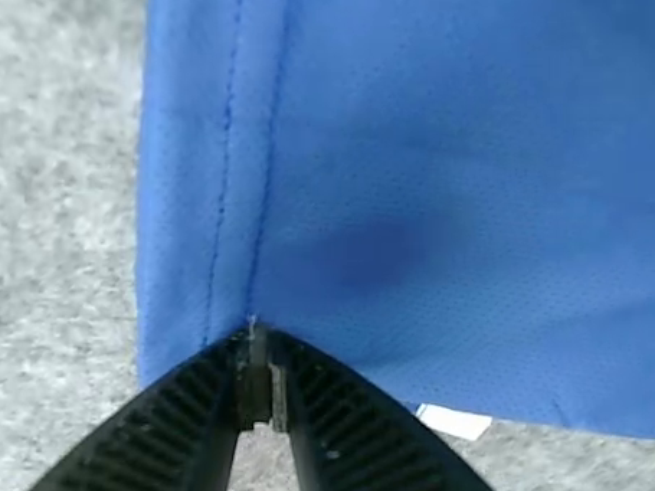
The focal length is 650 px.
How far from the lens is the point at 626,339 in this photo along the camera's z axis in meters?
0.140

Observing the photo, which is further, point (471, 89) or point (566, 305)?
point (566, 305)

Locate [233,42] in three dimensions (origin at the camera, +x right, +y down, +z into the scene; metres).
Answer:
(-0.014, -0.030, 0.097)

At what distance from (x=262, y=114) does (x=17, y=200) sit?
0.045m

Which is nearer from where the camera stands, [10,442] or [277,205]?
[277,205]

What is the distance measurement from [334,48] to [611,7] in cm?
4.3

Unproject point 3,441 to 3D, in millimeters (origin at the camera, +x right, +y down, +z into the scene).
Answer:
(-69, 42, 139)

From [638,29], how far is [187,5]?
2.75 inches

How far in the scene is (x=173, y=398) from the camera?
0.104m

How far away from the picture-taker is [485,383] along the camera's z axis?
139 millimetres

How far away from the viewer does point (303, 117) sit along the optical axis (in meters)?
0.105

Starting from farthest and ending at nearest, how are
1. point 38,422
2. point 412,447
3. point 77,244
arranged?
point 38,422 > point 77,244 > point 412,447

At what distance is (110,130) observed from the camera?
0.105 meters

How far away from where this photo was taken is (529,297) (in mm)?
128

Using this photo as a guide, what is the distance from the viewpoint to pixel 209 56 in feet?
0.320

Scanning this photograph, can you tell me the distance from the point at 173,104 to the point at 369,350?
6.2cm

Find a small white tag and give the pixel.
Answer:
(448, 421)

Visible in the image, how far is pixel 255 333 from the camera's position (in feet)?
0.406
